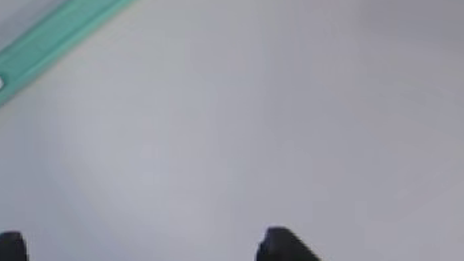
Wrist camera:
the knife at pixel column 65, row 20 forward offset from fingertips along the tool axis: 13.6 cm
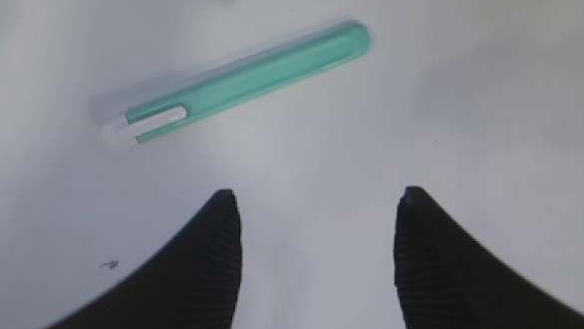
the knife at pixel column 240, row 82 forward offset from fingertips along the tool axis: 10.9 cm
